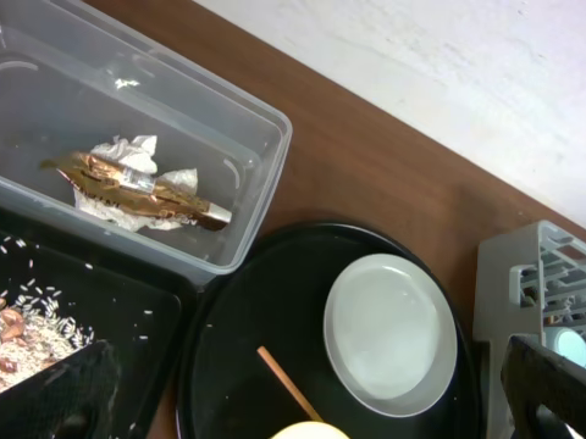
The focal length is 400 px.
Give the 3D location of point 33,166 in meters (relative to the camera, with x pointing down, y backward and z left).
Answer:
(-0.052, -0.400, 0.253)

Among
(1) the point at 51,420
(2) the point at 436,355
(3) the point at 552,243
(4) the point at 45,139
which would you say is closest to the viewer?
(1) the point at 51,420

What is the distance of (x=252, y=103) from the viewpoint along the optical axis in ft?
1.334

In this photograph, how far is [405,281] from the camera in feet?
1.681

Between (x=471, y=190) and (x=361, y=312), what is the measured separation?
1.041 ft

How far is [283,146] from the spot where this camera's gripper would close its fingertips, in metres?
0.320

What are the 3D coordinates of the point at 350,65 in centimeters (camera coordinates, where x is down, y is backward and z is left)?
(-22.9, -58.3, -8.7)

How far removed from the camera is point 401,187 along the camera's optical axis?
1.930 ft

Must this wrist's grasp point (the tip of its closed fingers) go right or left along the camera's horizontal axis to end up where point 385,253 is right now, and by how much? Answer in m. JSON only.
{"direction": "right", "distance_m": 0.117}

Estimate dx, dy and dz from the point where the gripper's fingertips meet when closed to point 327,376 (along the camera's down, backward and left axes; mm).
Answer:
(141, -345, -35)

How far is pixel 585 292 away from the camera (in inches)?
23.70

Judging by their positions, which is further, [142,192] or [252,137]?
[252,137]

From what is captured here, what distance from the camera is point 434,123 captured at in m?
0.631

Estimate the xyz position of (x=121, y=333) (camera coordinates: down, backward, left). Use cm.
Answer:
(10.6, -37.5, 15.9)

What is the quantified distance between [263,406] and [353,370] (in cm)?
11.1

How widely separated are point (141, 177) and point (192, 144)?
10.1 cm

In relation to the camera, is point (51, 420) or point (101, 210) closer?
point (51, 420)

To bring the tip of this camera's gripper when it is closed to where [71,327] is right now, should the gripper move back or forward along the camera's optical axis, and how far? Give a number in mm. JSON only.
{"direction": "forward", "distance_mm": 266}

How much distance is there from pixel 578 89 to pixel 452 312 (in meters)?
0.347

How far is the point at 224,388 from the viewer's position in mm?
396

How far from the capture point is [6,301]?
0.350 meters

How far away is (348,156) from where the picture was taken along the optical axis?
571 mm

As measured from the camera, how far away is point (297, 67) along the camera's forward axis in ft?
1.955

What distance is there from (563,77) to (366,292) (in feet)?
1.267

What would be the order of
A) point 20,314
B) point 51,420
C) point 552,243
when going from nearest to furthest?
point 51,420, point 20,314, point 552,243

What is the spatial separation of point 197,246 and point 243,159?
0.125 meters

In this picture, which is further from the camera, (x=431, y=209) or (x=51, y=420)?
(x=431, y=209)
